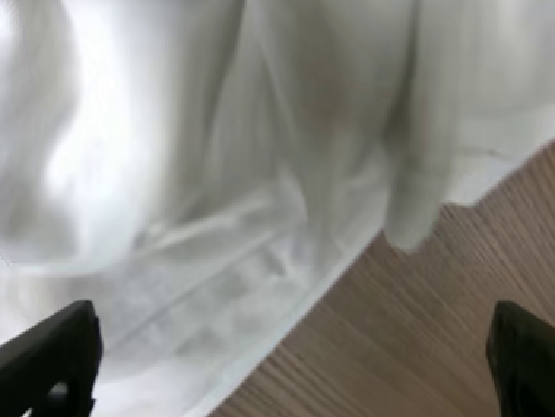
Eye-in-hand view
### In the approach direction, what's the distance between the fingertips and the white fabric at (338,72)? In cm, please.
6.3

### How far laterally do the gripper fingers have to travel to be aligned with the white fabric? In cm, please. Positive means right.
1.2

